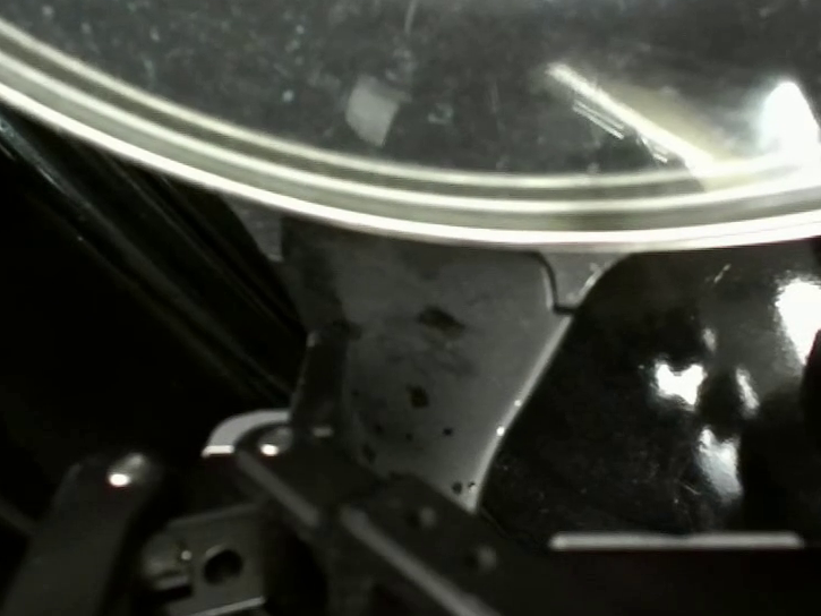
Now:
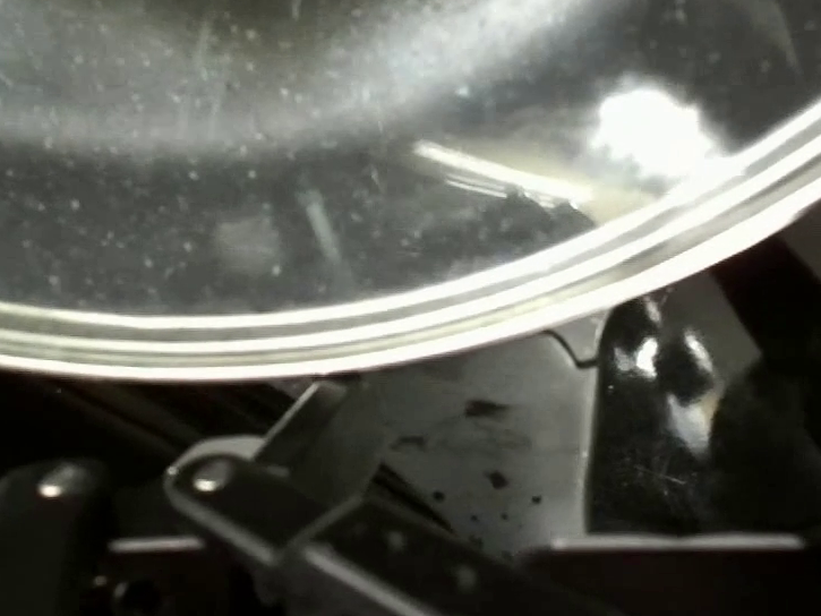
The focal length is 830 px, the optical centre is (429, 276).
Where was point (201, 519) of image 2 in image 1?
on the gripper
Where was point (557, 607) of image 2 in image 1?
on the gripper
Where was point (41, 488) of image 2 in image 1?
on the gripper
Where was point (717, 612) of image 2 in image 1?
on the gripper
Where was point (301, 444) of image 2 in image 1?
on the gripper
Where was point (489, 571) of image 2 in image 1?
on the gripper
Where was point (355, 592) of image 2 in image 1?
on the gripper
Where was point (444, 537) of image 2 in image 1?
on the gripper
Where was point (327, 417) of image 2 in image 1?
on the gripper
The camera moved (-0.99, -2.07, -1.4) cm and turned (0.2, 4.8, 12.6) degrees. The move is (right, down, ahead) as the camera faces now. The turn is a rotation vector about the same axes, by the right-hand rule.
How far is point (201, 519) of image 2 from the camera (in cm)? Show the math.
In image 1: it moves with the camera, so can't triangulate
Depth ≈ 10.9 cm
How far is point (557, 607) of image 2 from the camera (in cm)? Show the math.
In image 1: it moves with the camera, so can't triangulate
Depth ≈ 7.5 cm
